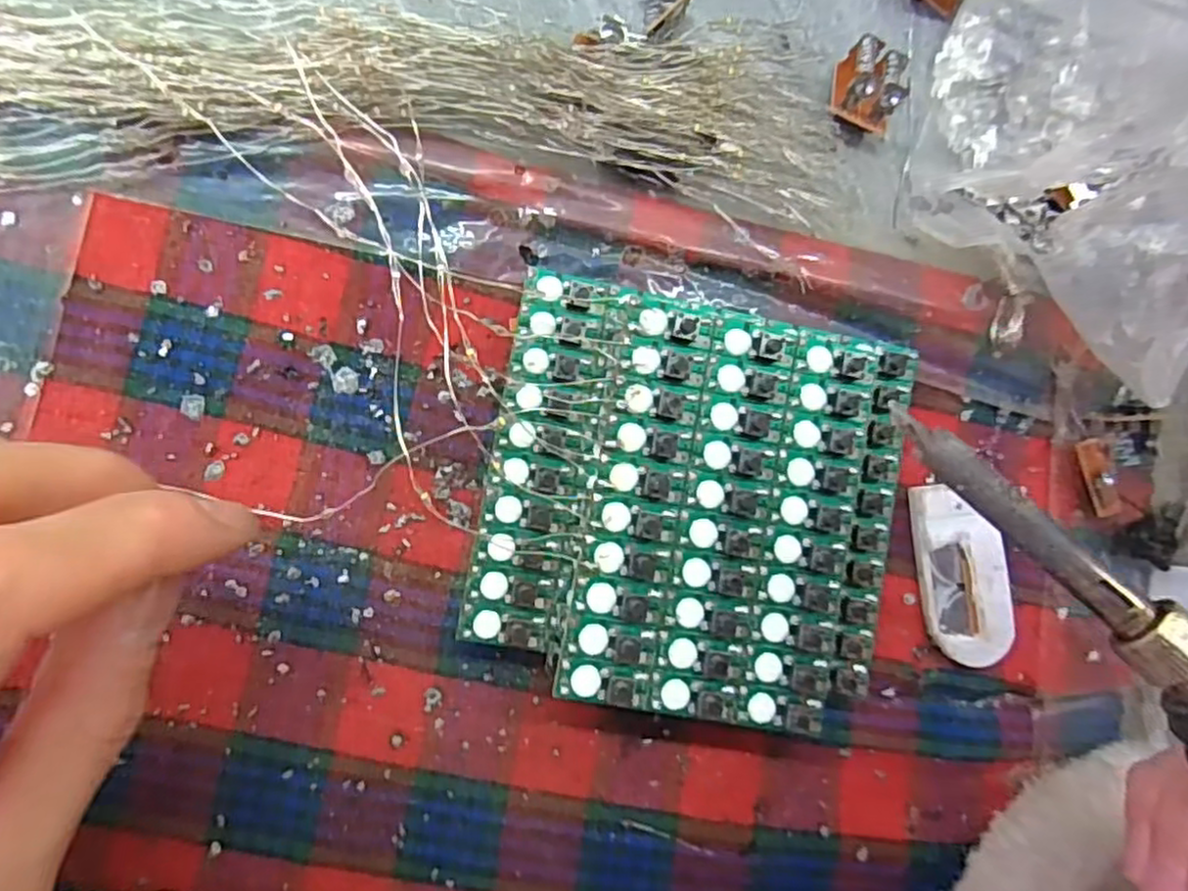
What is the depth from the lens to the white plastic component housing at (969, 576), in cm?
20.1
